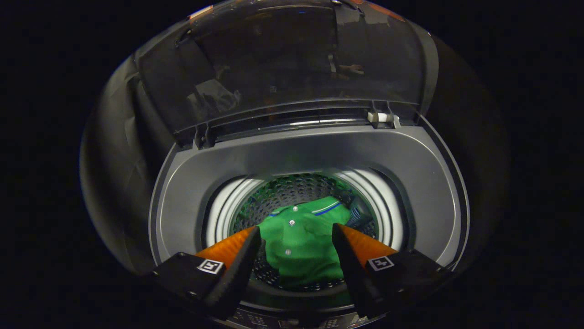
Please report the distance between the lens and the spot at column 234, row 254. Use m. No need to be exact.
0.09 metres
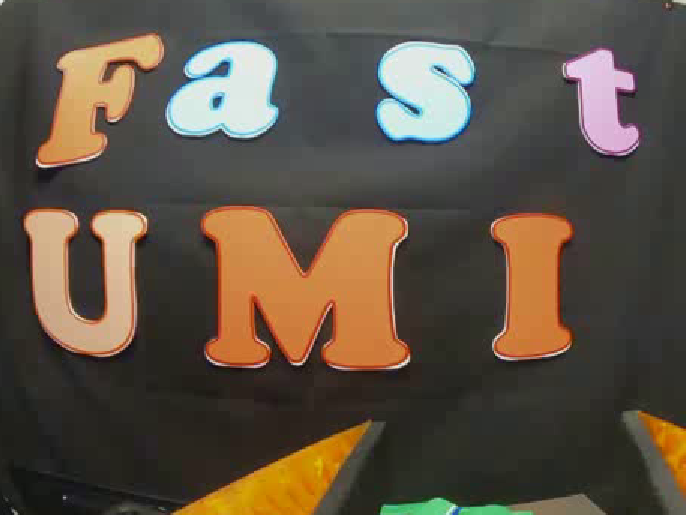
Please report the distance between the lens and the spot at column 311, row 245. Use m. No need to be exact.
0.78 metres
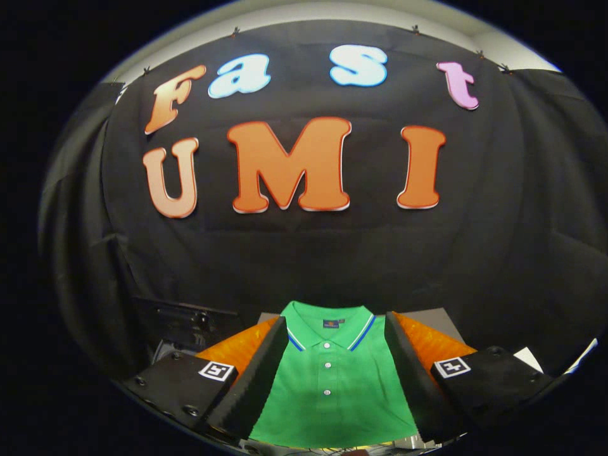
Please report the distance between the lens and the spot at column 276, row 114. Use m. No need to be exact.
0.47 metres
